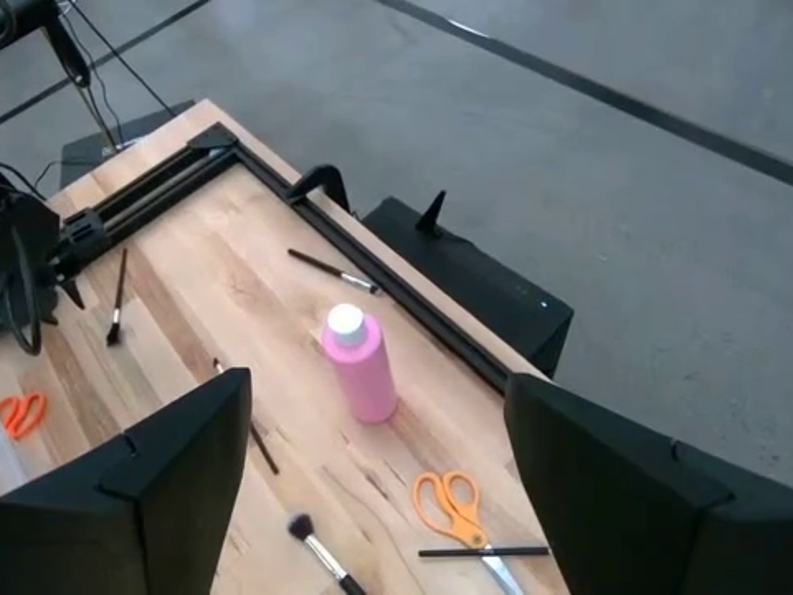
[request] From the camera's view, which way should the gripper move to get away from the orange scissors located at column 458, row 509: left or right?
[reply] left
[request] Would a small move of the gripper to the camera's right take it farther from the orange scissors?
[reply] no
